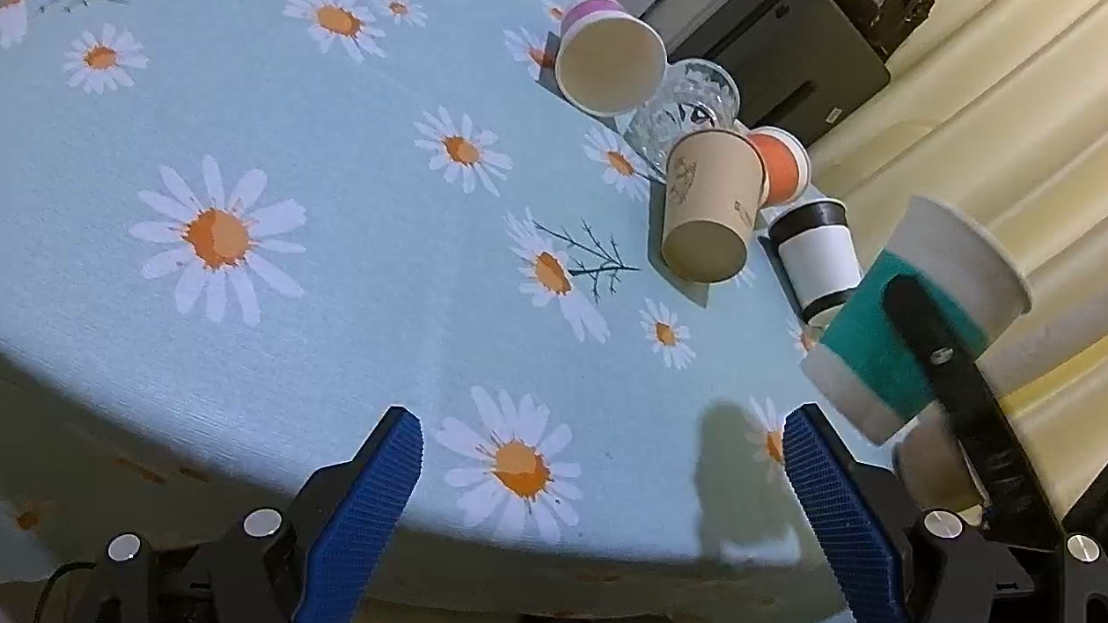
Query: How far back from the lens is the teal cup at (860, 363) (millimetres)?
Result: approx. 193 mm
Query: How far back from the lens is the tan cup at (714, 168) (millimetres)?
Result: approx. 327 mm
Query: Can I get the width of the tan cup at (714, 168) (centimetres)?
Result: approx. 5.7 cm
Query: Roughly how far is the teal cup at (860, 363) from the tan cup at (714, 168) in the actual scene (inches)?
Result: approx. 6.7 in
